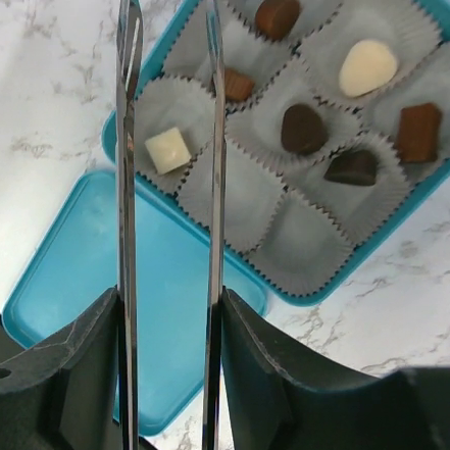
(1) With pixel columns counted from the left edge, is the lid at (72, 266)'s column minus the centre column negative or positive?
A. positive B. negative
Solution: B. negative
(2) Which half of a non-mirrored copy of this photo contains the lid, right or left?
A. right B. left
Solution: B. left
